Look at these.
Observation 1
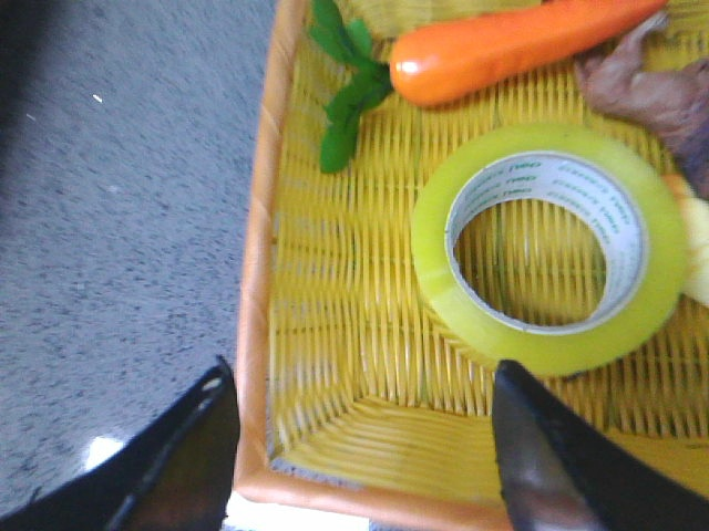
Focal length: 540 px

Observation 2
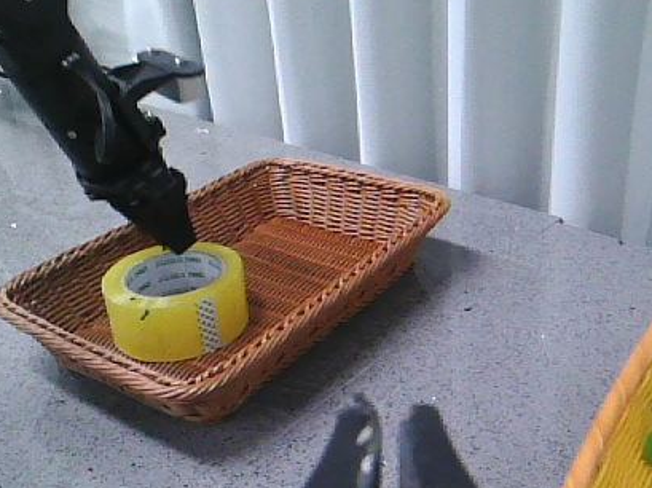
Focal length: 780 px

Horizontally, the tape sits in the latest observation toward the left.
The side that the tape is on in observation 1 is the right.
